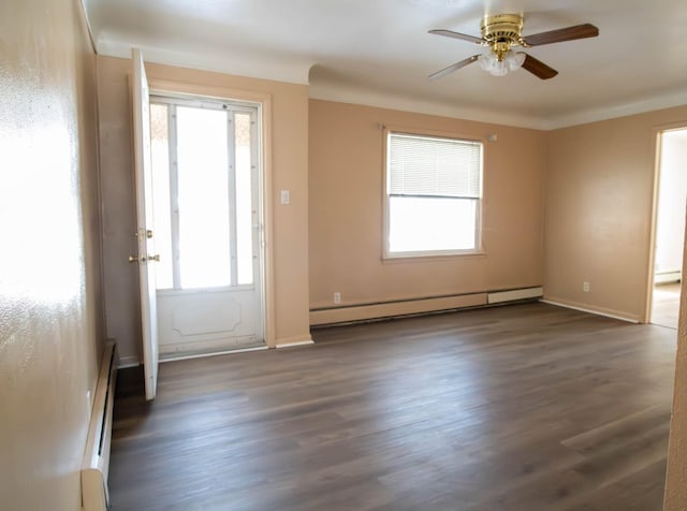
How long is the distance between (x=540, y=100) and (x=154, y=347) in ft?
15.7

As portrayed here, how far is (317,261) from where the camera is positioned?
4.50 metres

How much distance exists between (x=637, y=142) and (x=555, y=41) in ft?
10.3

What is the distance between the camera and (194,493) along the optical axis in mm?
1847

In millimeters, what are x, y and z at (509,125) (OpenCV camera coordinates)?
(2258, -1776, 5598)

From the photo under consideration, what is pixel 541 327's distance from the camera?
4.59 m

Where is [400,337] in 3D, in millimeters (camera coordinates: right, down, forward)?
(587, 840, 4203)

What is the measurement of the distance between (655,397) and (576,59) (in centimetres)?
275

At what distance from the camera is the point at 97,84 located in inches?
122

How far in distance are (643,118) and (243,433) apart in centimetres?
540

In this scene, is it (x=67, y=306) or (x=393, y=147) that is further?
(x=393, y=147)

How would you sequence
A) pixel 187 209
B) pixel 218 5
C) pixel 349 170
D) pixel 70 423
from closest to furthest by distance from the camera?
pixel 70 423 → pixel 218 5 → pixel 187 209 → pixel 349 170

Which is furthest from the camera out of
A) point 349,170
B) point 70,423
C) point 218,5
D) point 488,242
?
point 488,242

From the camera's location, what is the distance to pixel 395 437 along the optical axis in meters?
2.31

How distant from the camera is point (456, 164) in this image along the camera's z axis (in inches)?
208

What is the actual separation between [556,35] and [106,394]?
11.2 ft

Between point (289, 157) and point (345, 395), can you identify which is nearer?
point (345, 395)

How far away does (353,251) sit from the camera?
4.69 metres

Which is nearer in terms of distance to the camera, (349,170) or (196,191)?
(196,191)

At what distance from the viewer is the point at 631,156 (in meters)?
4.88

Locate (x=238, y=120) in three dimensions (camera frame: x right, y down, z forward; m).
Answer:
(-0.94, -1.21, 3.69)

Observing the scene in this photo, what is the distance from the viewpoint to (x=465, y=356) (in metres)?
3.63

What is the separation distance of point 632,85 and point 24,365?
534cm
